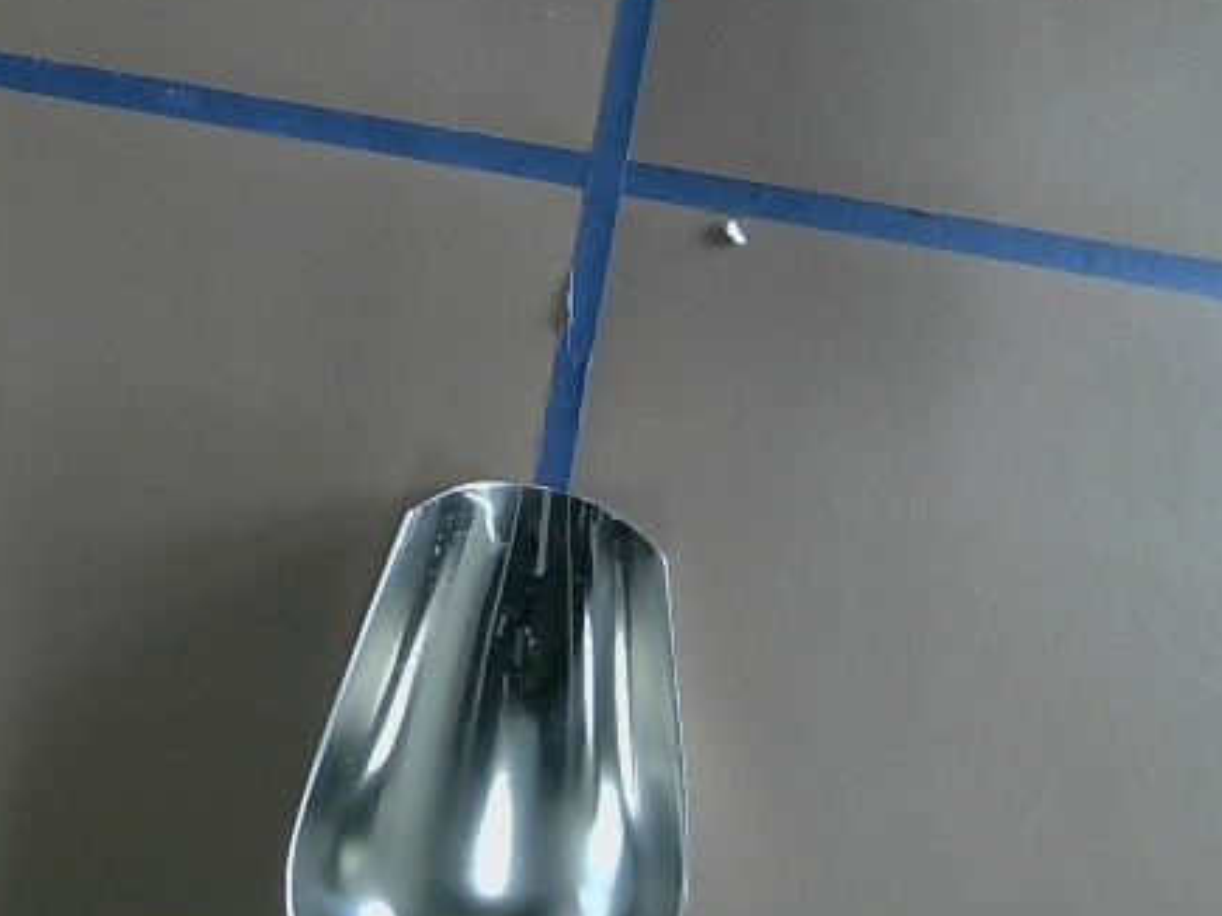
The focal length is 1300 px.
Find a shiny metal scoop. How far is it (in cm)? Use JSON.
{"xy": [487, 844], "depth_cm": 33.2}
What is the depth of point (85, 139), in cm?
36.0
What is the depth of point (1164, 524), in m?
0.36
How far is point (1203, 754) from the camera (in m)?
0.36
